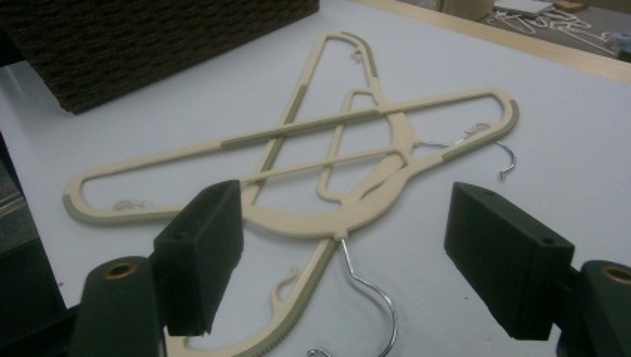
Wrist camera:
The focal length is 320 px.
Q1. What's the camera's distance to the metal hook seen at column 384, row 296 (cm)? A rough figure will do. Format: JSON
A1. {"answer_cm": 20}

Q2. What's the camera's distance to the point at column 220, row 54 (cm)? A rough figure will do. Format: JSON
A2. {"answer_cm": 42}

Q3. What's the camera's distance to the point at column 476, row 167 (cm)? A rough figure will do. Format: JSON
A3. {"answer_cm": 26}

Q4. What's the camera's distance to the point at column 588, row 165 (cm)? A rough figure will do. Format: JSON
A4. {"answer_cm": 26}

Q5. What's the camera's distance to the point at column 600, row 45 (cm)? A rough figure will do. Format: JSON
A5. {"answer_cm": 164}

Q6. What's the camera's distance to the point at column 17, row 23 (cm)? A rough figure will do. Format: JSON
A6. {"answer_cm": 29}

